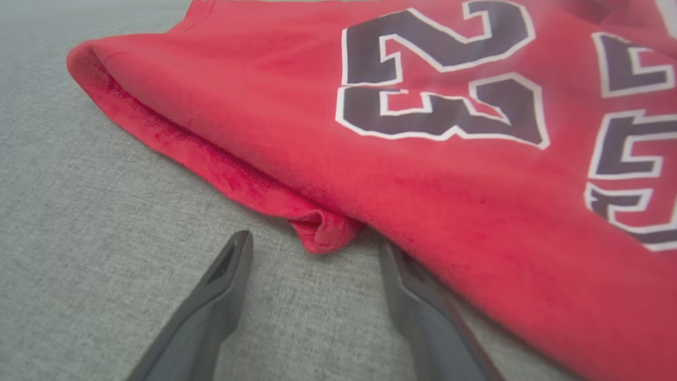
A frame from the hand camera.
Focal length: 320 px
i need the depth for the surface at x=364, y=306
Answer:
8.9 centimeters
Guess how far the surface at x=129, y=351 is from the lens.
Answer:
8.3 centimeters
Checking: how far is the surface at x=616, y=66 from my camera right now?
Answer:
11.8 centimeters
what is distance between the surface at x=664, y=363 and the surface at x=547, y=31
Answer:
11.3 centimeters
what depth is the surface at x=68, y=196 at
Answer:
12.3 centimeters
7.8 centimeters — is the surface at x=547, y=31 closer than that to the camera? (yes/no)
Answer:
no
